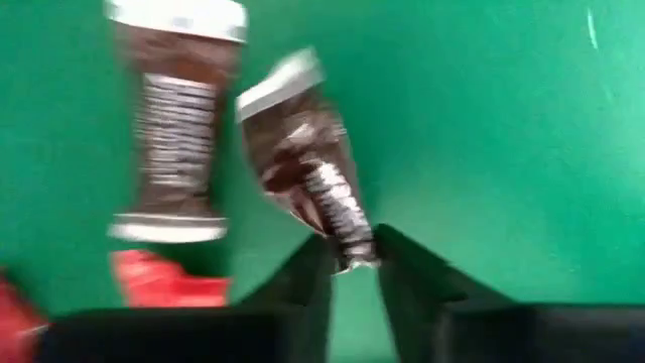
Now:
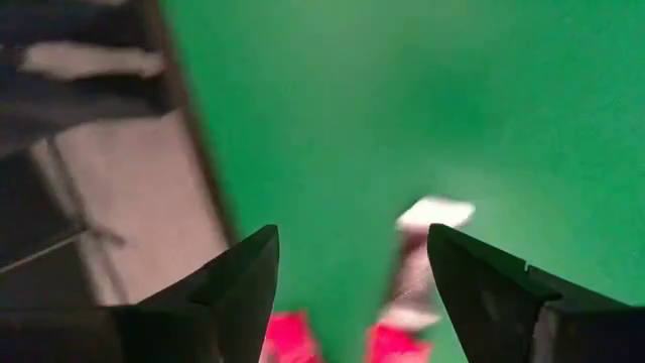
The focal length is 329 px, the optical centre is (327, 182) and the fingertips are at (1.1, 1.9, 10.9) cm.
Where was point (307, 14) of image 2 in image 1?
out of view
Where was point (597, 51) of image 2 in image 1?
out of view
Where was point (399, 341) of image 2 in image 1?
[171, 270]
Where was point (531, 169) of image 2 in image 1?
out of view
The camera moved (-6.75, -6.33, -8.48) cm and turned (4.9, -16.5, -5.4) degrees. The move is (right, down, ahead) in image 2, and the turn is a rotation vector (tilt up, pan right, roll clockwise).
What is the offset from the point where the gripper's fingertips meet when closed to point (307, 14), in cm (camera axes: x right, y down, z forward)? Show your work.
Same point in image 1: out of view, so can't triangulate
Depth by eye ≈ 17.9 cm
Right of the camera = (x − centre x) × depth / focal length = (307 − 327) × 17.9 / 329 = -1.1 cm
Down from the camera = (y − centre y) × depth / focal length = (14 − 182) × 17.9 / 329 = -9.1 cm
From the fingertips = (right, down, depth) − fingertips = (-1.1, -9.1, 17.9) − (1.1, 1.9, 10.9) = (-2.2, -11.0, 7.0) cm
If I closed now, would that point be between the fingertips? no
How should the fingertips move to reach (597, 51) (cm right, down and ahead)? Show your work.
Same point in image 1: out of view, so can't triangulate
Depth by eye ≈ 14.6 cm
Right of the camera = (x − centre x) × depth / focal length = (597 − 327) × 14.6 / 329 = 12.0 cm
Down from the camera = (y − centre y) × depth / focal length = (51 − 182) × 14.6 / 329 = -5.8 cm
From the fingertips = (right, down, depth) − fingertips = (12.0, -5.8, 14.6) − (1.1, 1.9, 10.9) = (10.9, -7.7, 3.7) cm
If I closed now, would that point be between the fingertips? no
